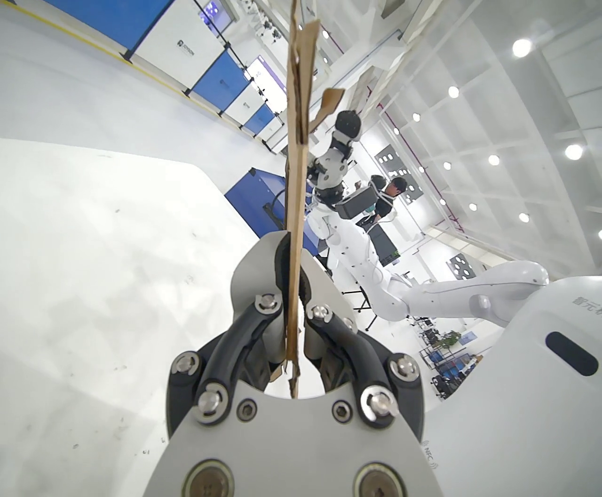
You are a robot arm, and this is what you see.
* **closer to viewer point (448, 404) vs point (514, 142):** Point (448, 404).
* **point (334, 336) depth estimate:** 8.1 centimeters.
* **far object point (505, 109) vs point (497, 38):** Point (505, 109).
